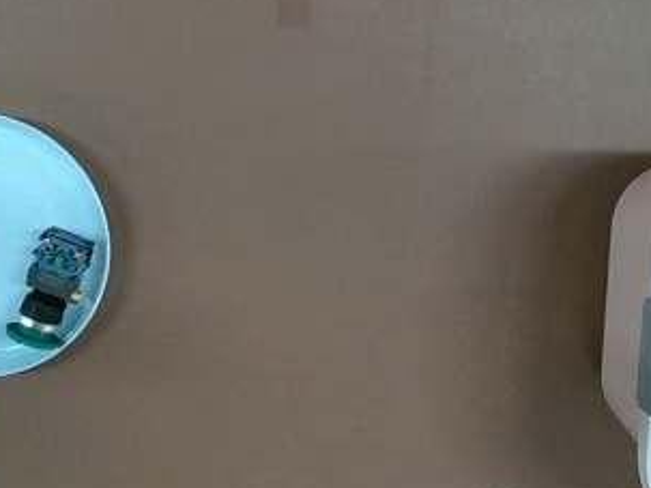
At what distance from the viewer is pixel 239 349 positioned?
600mm

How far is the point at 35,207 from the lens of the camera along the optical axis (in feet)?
1.870

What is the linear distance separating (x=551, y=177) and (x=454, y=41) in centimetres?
11.7

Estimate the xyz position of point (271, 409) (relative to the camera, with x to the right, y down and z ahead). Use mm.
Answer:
(-39, 119, 609)

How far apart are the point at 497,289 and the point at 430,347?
0.207 ft

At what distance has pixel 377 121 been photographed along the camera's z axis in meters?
0.578

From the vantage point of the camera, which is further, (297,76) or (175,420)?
(175,420)

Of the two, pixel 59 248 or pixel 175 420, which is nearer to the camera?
pixel 59 248

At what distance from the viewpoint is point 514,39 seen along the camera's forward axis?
1.883 feet

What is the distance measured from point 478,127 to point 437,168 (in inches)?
1.57

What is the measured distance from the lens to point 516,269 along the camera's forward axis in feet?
1.974

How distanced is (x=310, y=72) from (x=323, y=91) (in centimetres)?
1.6

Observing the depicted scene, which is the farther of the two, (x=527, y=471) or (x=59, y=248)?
(x=527, y=471)

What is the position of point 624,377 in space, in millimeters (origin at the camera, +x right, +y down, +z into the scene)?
(186, 83, 532)

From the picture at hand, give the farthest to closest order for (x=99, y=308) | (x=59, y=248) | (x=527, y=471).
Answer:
(x=527, y=471), (x=99, y=308), (x=59, y=248)

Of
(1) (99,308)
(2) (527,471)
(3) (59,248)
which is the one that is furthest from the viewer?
(2) (527,471)

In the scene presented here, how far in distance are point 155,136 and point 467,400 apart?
0.293 meters

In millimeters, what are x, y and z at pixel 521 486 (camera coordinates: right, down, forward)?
(144, 179, 630)

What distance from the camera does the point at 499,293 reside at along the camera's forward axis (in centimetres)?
60.4

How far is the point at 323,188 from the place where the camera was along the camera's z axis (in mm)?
584

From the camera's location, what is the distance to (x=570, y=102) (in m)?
0.584

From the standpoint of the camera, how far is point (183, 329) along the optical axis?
595 millimetres

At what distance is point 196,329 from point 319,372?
93 millimetres
